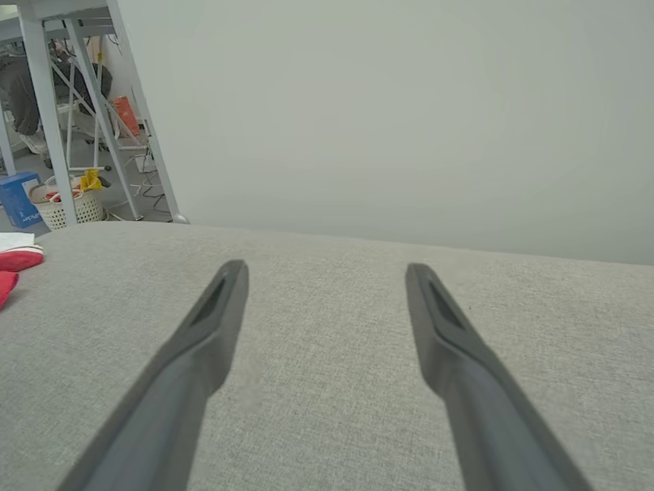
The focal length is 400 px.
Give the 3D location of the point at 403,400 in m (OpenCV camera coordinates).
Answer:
(0.048, 0.097, 0.253)

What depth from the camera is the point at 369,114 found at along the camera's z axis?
1.979ft

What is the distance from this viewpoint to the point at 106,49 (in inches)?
94.78

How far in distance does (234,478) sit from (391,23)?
0.546m

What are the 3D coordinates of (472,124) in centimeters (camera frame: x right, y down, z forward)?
(20.2, -16.7, 55.3)

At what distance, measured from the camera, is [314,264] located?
41.4cm

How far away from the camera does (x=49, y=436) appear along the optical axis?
254 mm

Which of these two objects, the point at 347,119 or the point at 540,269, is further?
the point at 347,119

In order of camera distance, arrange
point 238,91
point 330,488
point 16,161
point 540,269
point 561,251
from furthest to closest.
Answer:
point 16,161 → point 238,91 → point 561,251 → point 540,269 → point 330,488

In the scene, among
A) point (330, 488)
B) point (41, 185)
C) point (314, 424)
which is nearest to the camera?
point (330, 488)

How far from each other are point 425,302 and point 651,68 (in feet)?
1.765

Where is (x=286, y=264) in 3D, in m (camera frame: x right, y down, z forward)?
(-0.042, 0.020, 0.417)

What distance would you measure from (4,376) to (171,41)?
59.5cm

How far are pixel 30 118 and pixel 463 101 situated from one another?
244.8 centimetres

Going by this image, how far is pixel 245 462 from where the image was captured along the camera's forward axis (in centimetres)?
22.7

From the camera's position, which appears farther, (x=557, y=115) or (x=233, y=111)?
(x=233, y=111)

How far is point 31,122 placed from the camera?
6.916 ft

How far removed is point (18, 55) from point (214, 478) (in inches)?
97.68

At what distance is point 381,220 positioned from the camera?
686 millimetres

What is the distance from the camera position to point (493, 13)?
480 millimetres

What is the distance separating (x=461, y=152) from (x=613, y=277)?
10.79 inches

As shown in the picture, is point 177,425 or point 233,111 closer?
point 177,425

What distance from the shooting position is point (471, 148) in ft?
1.867
